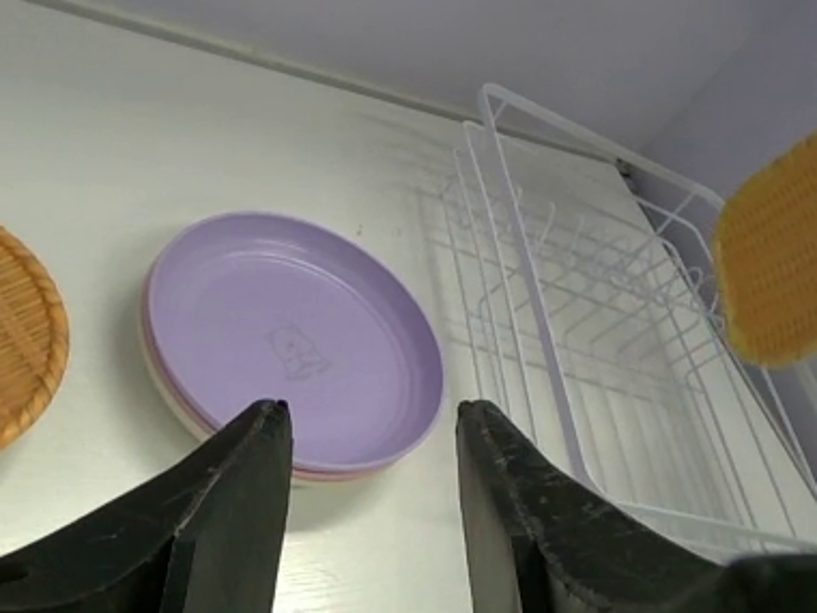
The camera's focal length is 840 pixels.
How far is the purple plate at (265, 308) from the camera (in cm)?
52.0
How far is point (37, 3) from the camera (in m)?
0.66
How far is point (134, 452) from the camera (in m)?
0.45
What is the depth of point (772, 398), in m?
0.91
